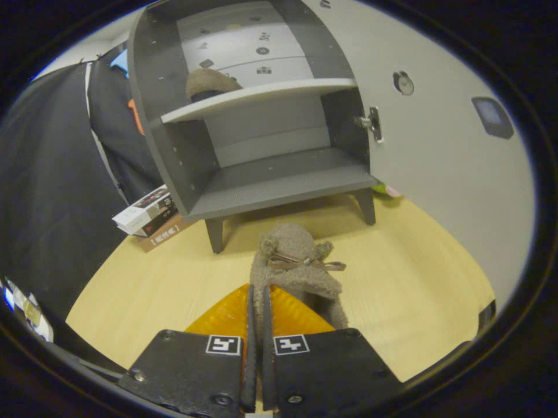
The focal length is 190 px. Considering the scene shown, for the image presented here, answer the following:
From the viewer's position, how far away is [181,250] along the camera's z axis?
0.433 m

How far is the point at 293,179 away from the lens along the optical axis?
0.362 meters

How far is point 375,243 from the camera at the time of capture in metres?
0.340

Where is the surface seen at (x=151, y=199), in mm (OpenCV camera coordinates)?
(-391, -39, 496)

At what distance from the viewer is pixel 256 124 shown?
0.475 m

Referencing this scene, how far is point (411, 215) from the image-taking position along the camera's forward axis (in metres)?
0.383

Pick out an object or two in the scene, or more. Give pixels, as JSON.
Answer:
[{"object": "fuzzy slipper", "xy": [293, 261]}]

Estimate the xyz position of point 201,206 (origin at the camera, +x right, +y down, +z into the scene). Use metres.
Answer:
(-0.143, -0.005, 0.334)

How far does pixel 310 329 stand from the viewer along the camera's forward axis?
8.1 cm

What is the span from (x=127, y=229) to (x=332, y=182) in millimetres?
513

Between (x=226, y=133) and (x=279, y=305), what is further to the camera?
(x=226, y=133)

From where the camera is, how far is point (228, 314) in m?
0.094

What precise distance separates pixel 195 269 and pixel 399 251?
0.424 metres

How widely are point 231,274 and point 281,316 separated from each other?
274 mm

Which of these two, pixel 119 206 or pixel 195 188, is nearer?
pixel 195 188

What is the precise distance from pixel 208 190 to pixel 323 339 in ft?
1.285

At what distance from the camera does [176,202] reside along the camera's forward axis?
0.991ft

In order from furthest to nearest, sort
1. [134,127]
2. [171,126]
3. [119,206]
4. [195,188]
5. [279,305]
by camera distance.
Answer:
[119,206]
[134,127]
[195,188]
[171,126]
[279,305]
